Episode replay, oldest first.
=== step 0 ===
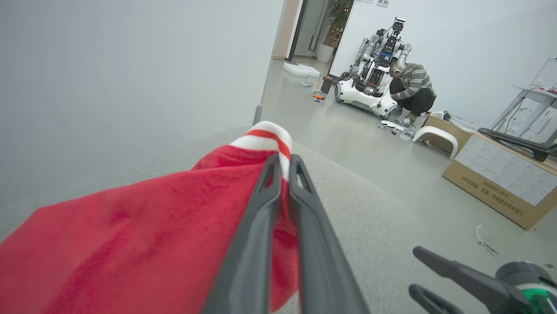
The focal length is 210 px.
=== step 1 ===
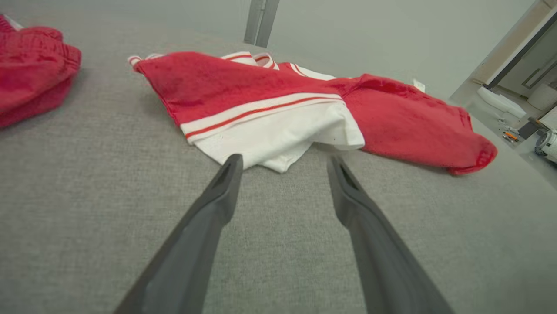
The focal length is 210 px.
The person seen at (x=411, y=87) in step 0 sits 2.17 metres from the camera.
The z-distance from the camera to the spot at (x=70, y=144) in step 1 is 0.14 metres.
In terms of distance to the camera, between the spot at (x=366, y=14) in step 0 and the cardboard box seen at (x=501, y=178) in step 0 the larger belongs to the spot at (x=366, y=14) in step 0.
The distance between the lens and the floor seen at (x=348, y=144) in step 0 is 1.67 metres.
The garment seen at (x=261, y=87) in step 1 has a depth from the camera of 0.20 metres.
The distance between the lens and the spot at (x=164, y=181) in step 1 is 0.15 metres.
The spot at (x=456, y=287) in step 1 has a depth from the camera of 0.17 metres.
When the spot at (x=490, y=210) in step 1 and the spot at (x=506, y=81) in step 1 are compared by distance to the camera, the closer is the spot at (x=490, y=210) in step 1.
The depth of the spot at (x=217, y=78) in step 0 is 0.80 metres.
